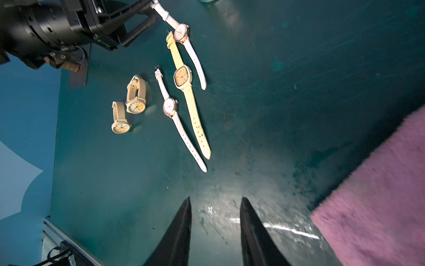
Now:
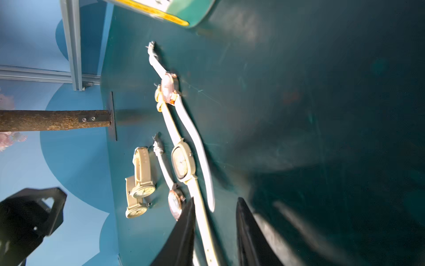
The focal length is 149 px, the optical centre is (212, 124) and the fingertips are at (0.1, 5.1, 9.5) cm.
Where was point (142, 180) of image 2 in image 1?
[139, 96]
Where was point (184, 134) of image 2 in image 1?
[187, 62]
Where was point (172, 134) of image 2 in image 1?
[176, 62]
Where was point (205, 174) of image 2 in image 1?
[201, 79]
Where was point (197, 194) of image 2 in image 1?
[190, 94]
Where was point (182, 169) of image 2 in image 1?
[182, 80]
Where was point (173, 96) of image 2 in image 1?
[184, 38]
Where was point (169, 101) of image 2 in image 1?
[179, 41]
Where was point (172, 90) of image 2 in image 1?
[185, 33]
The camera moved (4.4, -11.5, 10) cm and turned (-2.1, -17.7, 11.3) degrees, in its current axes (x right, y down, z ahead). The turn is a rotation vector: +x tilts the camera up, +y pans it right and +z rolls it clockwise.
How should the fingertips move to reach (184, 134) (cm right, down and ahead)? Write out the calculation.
In image 1: (187, 62)
Lens distortion: small, but non-square pixels can throw off triangulation
Depth ≈ 15.4 cm
Right of the camera = (x − centre x) × depth / focal length = (184 − 212) × 15.4 / 149 = -2.9 cm
Down from the camera = (y − centre y) × depth / focal length = (134 − 124) × 15.4 / 149 = 1.0 cm
From the fingertips = (right, down, depth) − fingertips = (-2.9, 1.0, 15.4) − (0.1, 5.1, 9.5) = (-3.0, -4.1, 5.9) cm
Between the fingers? no
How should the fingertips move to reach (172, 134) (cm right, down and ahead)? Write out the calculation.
In image 1: (176, 62)
Lens distortion: small, but non-square pixels can throw off triangulation
Depth ≈ 16.4 cm
Right of the camera = (x − centre x) × depth / focal length = (172 − 212) × 16.4 / 149 = -4.4 cm
Down from the camera = (y − centre y) × depth / focal length = (134 − 124) × 16.4 / 149 = 1.1 cm
From the fingertips = (right, down, depth) − fingertips = (-4.4, 1.1, 16.4) − (0.1, 5.1, 9.5) = (-4.5, -4.0, 6.9) cm
Between the fingers? no
